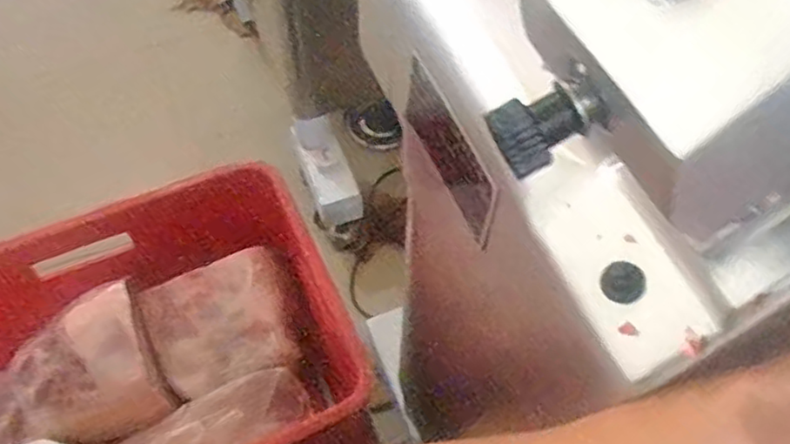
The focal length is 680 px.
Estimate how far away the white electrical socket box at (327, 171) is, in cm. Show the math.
Edge pixels: (307, 119), (346, 223)
Actual size ≈ 22.2 cm
Size in pixels = √((346 - 307)² + (223 - 119)²) = 111 px
Distance = focal length · actual size / size in pixels = 680 · 22.2 / 111 = 136.0 cm
